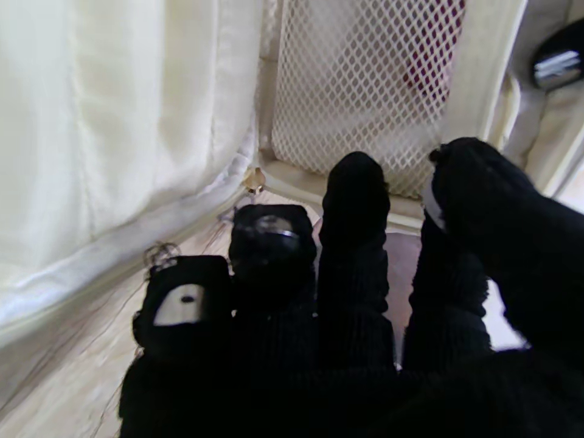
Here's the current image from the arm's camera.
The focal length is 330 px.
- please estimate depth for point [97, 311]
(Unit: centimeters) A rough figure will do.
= 19
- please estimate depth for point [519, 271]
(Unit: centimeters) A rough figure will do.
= 6
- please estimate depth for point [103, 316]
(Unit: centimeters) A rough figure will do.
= 19
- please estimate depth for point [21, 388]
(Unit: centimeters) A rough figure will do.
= 17
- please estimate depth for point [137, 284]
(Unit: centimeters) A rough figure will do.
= 20
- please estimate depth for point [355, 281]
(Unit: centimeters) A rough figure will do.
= 11
